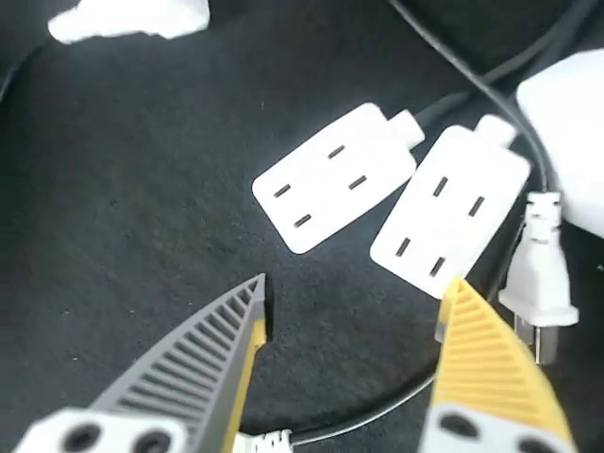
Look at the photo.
- Any idea how far the point at x=58, y=400 is from the outlet sockets near x=335, y=176? Measure in cm. No need to be exact.
- 17 cm
- Looking at this photo, what's the depth of the outlet sockets near x=335, y=176? Measure in cm. No need to be exact.
- 13 cm
- Identify the one closer to the camera: the point at x=120, y=78 or the point at x=391, y=27.
- the point at x=391, y=27
